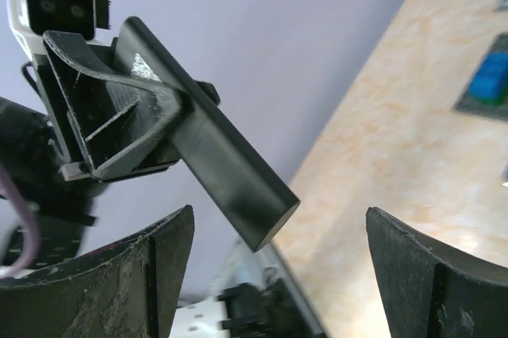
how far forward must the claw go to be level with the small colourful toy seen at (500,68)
26.5cm

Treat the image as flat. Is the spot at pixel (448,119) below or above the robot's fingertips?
above

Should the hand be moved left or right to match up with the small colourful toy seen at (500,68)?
right

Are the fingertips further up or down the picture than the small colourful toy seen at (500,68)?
down

